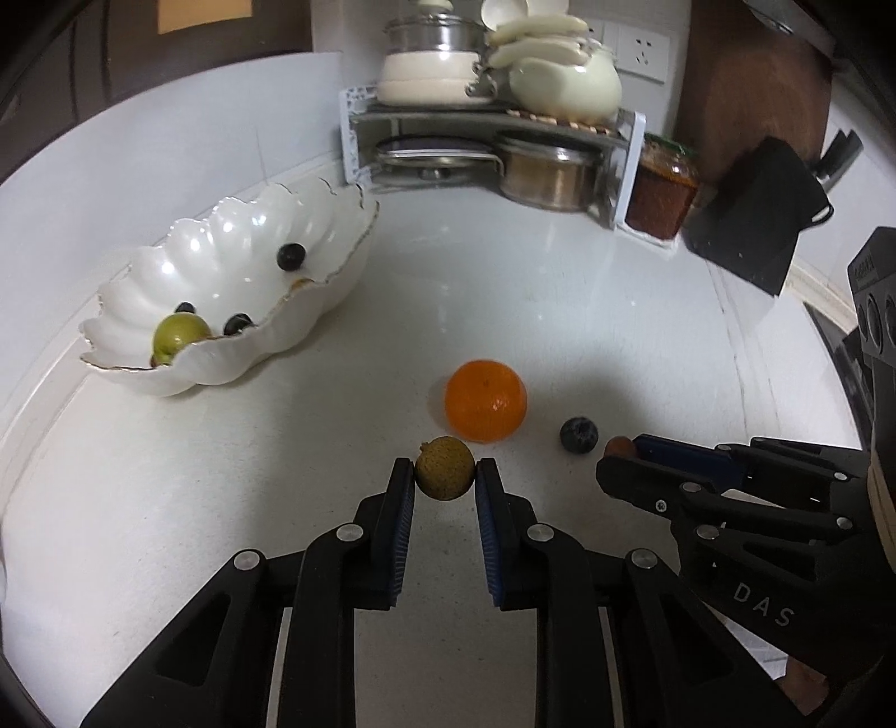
I want to know how far the green fruit located at x=178, y=330 is from the camera.
1) 13.6 inches
2) 25.9 inches
3) 3.8 inches
4) 7.2 inches
4
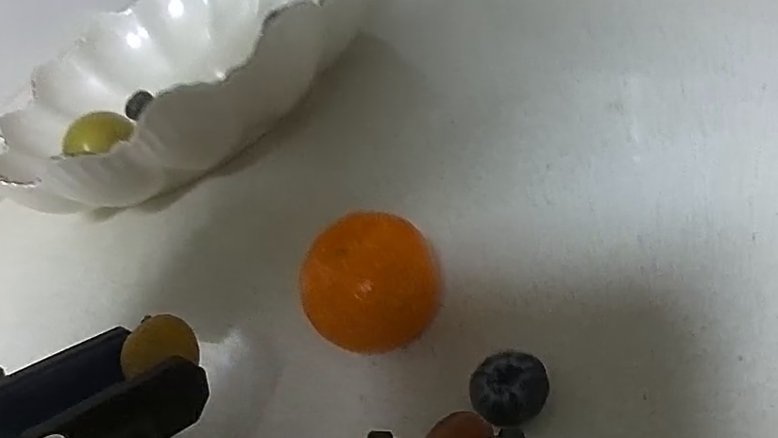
I want to know how far the orange fruit located at x=369, y=277 is from the camera.
1) 13.9 inches
2) 1.6 inches
3) 6.7 inches
4) 3.2 inches
3
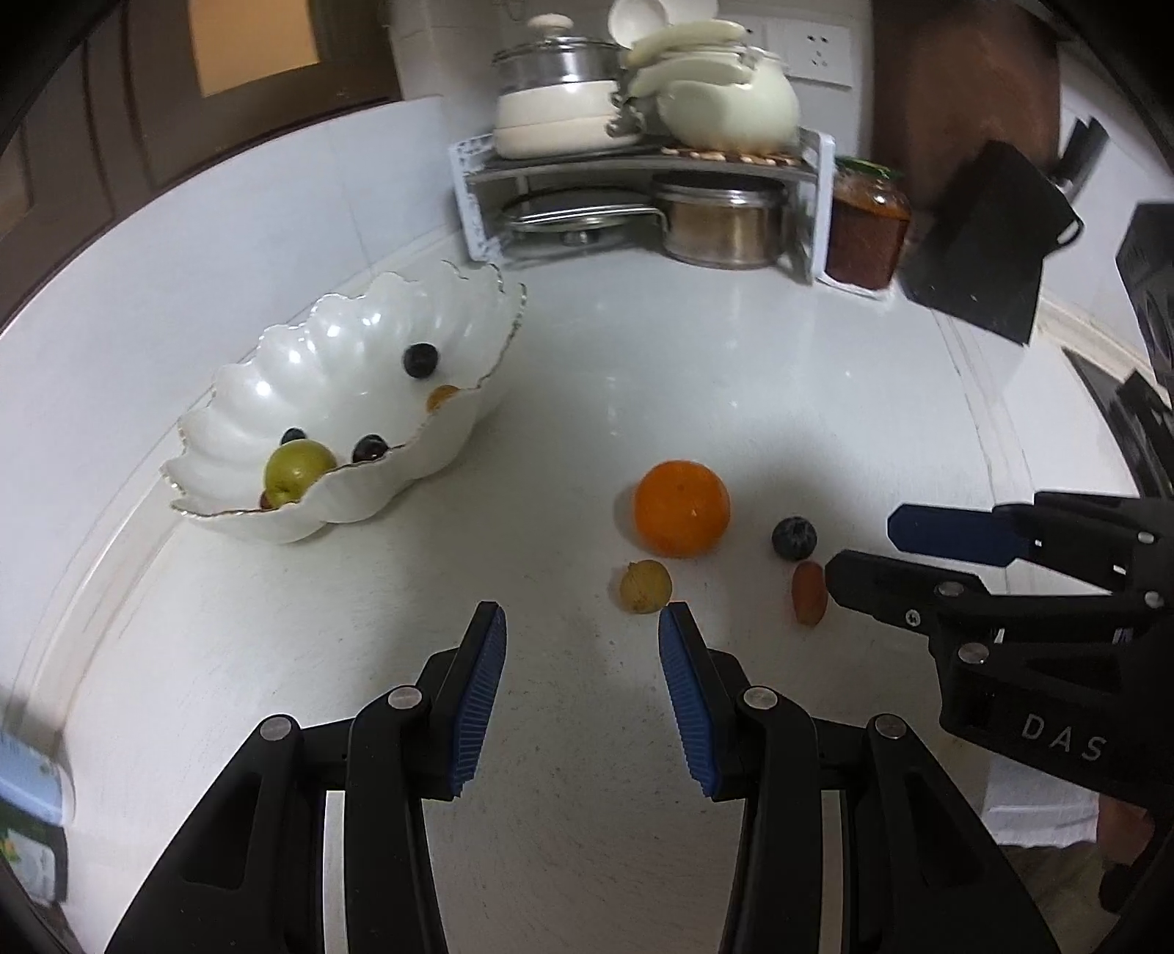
I want to know how far the small yellow fruit located at x=646, y=588 is from the camera.
1) 3.8 inches
2) 7.3 inches
2
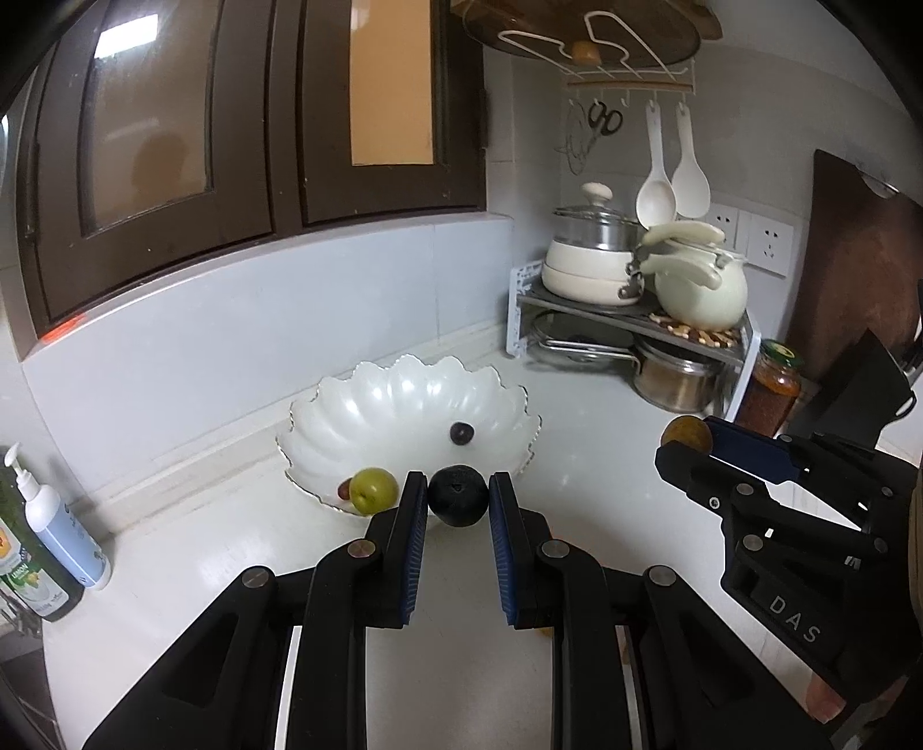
I want to know how far the small dark fruit located at x=456, y=495 is from the camera.
1) 4.5 inches
2) 8.4 inches
3) 2.4 inches
1
